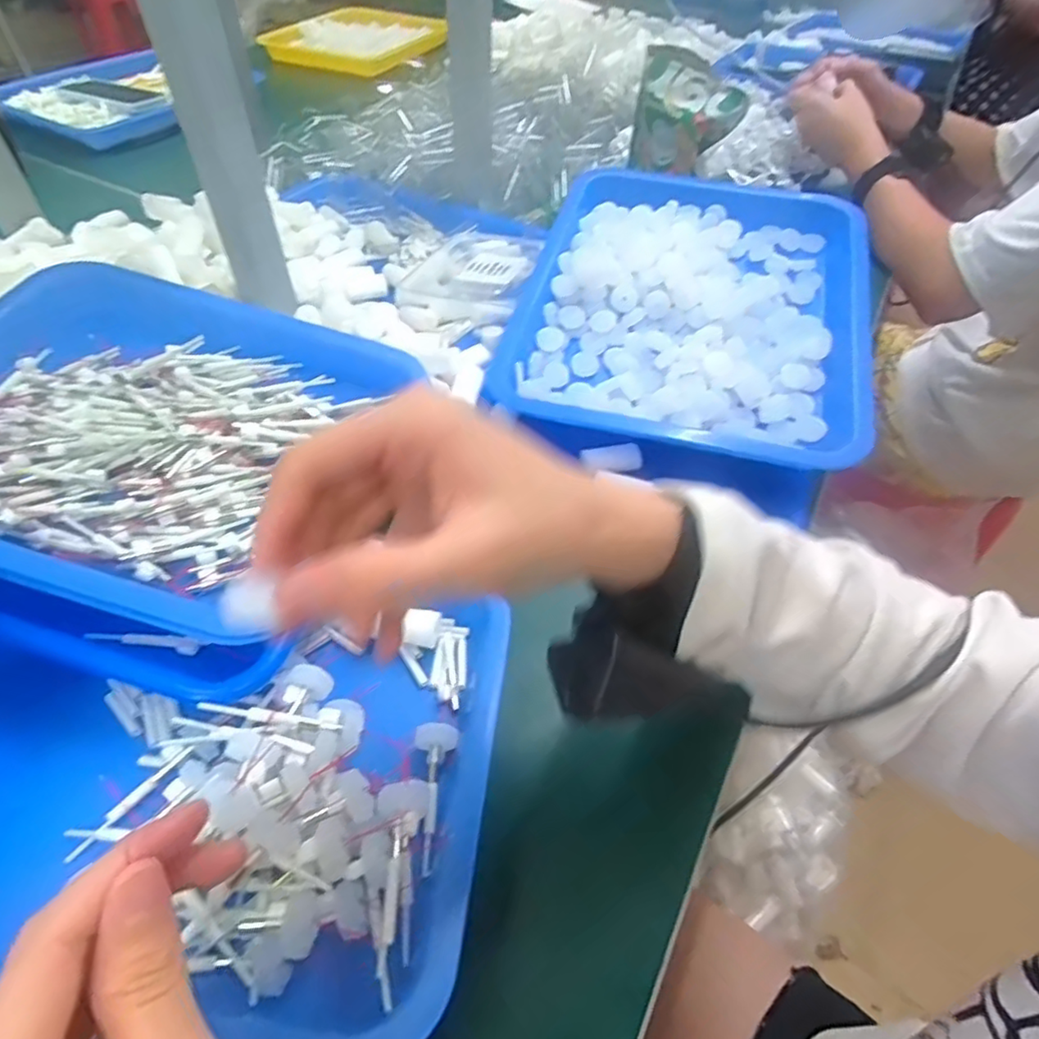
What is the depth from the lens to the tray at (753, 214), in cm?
49.4
